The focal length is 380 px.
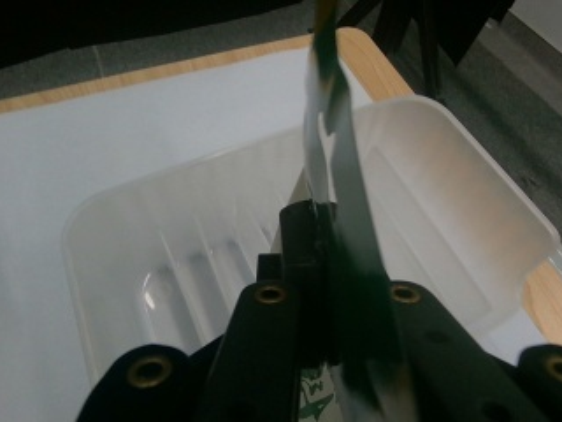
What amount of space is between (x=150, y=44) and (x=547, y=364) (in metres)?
1.416

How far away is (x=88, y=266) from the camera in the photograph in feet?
0.648

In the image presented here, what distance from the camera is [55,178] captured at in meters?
0.302

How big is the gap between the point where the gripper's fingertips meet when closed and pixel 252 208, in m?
0.149

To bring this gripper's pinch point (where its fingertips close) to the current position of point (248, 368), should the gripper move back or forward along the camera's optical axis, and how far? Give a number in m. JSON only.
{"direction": "back", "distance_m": 0.056}

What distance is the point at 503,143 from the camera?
1.212 meters

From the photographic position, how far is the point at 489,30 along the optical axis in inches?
58.13

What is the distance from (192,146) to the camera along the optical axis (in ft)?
1.079

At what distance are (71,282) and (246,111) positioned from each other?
229 mm

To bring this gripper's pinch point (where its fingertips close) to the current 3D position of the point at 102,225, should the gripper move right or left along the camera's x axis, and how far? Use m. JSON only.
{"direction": "left", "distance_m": 0.104}

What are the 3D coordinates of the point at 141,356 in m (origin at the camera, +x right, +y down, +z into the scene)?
(-0.022, 0.023, 0.061)

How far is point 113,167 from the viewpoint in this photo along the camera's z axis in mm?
310

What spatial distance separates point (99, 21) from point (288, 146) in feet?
3.667

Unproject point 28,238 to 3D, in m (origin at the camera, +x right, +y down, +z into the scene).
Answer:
(-0.183, 0.020, 0.275)

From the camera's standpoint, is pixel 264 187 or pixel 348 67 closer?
pixel 264 187

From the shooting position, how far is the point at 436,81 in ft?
3.919

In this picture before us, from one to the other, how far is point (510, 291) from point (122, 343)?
0.791 feet

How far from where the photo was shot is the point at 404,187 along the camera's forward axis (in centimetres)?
25.6

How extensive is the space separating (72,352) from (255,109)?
24.3cm

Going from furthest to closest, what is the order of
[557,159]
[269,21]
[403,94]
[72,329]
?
[269,21], [557,159], [403,94], [72,329]

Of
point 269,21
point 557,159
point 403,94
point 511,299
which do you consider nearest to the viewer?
point 511,299

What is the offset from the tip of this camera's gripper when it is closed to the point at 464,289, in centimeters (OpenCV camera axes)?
(9.9, 4.0, 11.2)

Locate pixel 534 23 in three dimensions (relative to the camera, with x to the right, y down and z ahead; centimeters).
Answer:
(91.3, -67.4, 136.3)

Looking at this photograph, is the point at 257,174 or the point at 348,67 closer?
the point at 257,174

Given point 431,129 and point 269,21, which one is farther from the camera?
point 269,21

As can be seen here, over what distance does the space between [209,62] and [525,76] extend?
141.1cm

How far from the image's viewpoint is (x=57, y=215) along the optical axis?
0.286m
